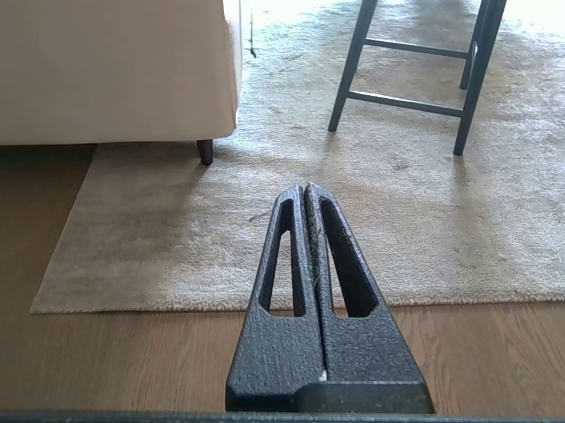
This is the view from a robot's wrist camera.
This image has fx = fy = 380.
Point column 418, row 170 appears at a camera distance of 1.062 meters.
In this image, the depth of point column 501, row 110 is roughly 1.244 meters.
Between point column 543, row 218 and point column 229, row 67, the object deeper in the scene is point column 543, row 218.
